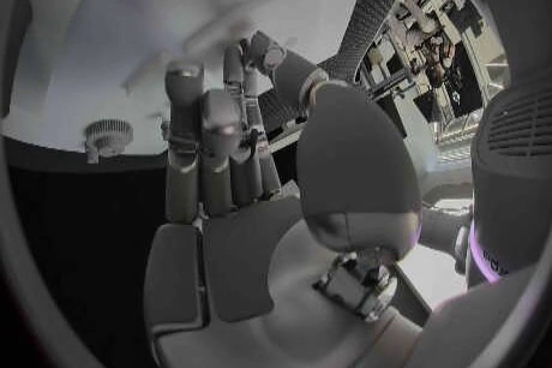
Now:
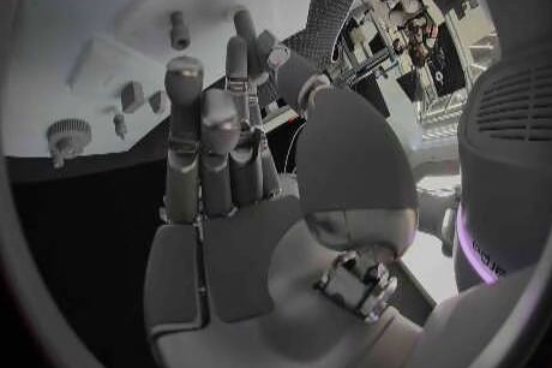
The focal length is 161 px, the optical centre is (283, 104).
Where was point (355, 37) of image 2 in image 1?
[373, 57]
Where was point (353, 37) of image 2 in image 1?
[371, 57]
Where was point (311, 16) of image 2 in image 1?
[342, 43]
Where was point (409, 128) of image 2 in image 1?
[426, 149]
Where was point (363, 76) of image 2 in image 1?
[380, 96]
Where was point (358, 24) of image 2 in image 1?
[376, 44]
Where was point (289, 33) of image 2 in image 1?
[323, 58]
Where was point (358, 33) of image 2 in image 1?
[376, 53]
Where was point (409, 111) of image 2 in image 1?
[426, 132]
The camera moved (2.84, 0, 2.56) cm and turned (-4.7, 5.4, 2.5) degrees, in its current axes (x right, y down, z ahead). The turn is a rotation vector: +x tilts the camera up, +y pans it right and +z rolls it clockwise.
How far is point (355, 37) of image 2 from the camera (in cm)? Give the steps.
Match in image 1: (373, 57)
Lens distortion: too large to triangulate
Depth: about 119.1 cm
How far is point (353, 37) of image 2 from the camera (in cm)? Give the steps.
Match in image 1: (371, 57)
Lens distortion: too large to triangulate
Depth: about 117.7 cm
